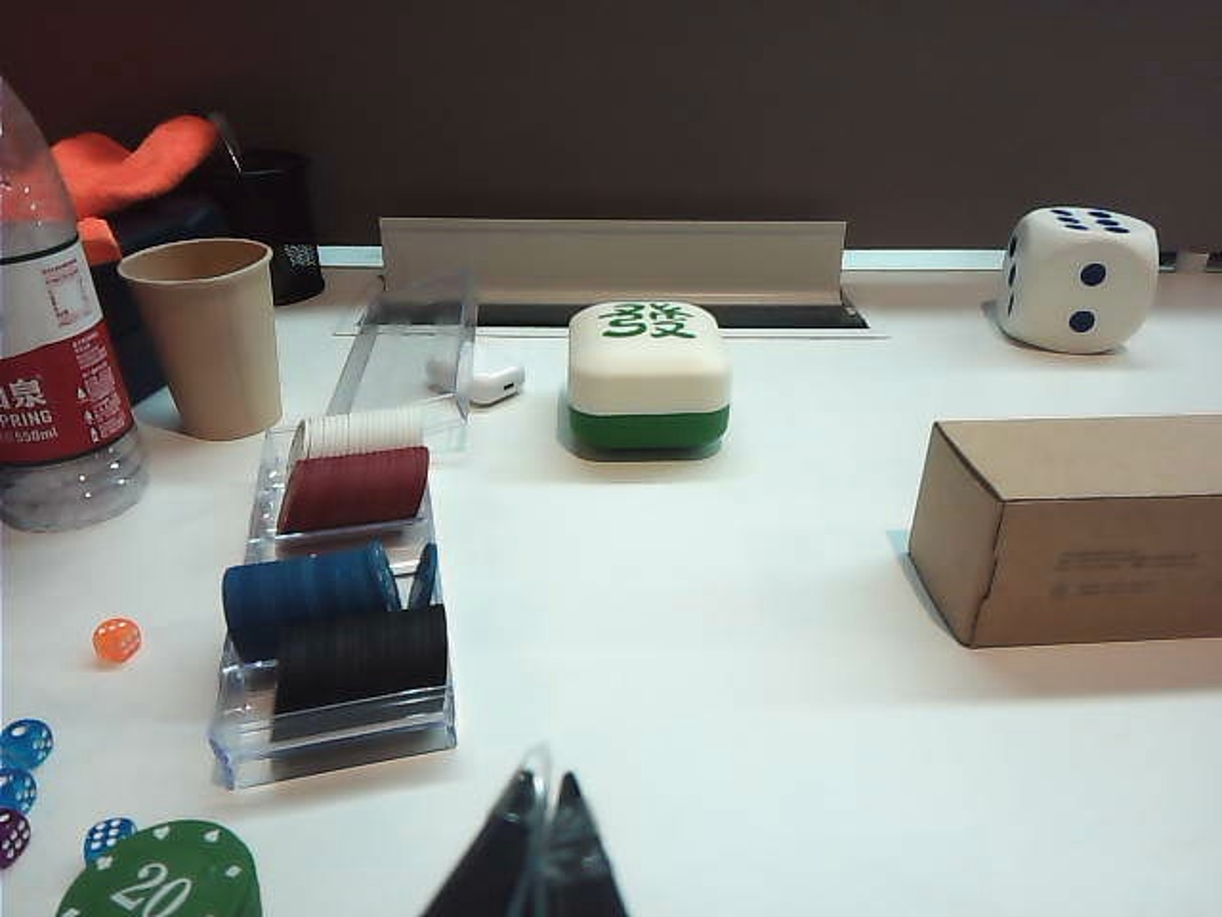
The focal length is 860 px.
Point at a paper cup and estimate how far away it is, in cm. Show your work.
Location: (201, 291)
Opposite edges: (193, 242), (207, 438)
Apparent span = √((207 − 193)² + (438 − 242)²) = 196 px
True span ≈ 10.9 cm
Distance from the camera = focal length × true span ÷ apparent span = 860 × 10.9 ÷ 196 = 47.8 cm
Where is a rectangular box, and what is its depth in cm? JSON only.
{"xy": [1062, 530], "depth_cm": 31.4}
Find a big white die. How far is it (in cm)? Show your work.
Location: (1079, 268)
Opposite edges: (1066, 350), (1090, 209)
Apparent span = √((1090 − 1066)² + (350 − 209)²) = 143 px
True span ≈ 9.9 cm
Distance from the camera = focal length × true span ÷ apparent span = 860 × 9.9 ÷ 143 = 59.5 cm
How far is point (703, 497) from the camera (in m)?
0.432
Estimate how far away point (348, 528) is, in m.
0.375
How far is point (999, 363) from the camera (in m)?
0.581
